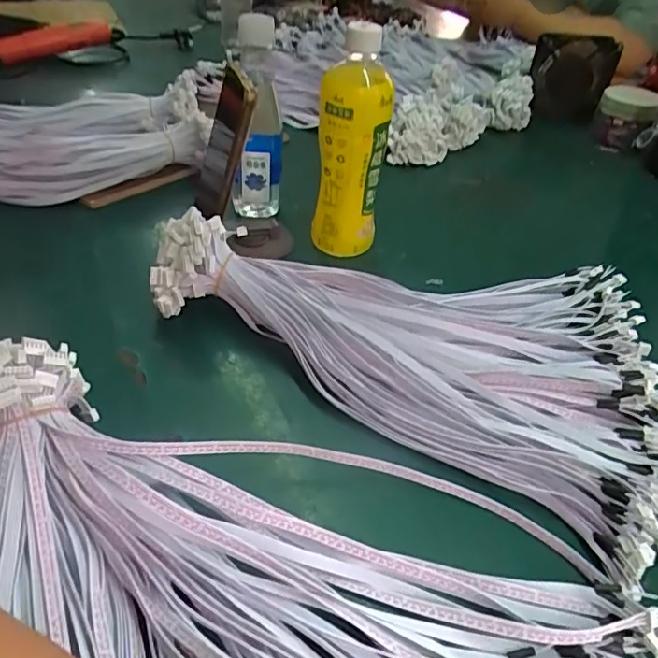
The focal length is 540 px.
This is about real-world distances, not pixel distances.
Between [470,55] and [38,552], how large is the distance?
1.070 meters

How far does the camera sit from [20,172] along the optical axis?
1.945 feet

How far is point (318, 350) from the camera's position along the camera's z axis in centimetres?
40.7

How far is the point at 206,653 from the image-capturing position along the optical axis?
0.252m

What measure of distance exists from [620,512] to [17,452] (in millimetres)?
354

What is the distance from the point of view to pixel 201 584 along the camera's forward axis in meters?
0.274

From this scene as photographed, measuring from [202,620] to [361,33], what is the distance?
16.44 inches

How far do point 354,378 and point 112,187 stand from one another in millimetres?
405

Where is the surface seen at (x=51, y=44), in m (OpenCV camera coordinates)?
(-0.570, -0.585, 1.120)

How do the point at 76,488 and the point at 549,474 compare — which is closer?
the point at 76,488

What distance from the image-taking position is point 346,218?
52.3 cm

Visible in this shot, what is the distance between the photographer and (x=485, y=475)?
1.184 ft

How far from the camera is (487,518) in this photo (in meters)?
0.349

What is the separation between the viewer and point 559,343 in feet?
1.468

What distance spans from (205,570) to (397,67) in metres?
0.898

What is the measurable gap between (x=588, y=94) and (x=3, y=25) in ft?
3.660

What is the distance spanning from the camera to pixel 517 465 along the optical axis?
35.8 cm

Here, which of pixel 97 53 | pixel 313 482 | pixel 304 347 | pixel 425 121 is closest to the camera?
pixel 313 482

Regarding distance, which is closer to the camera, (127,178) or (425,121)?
(127,178)

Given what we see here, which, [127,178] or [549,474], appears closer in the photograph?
[549,474]

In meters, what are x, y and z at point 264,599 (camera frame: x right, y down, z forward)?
(-0.032, 0.137, 0.276)

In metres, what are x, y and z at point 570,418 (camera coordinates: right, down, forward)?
(0.172, 0.063, 0.387)

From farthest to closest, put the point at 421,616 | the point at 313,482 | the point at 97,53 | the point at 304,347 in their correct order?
1. the point at 97,53
2. the point at 304,347
3. the point at 313,482
4. the point at 421,616
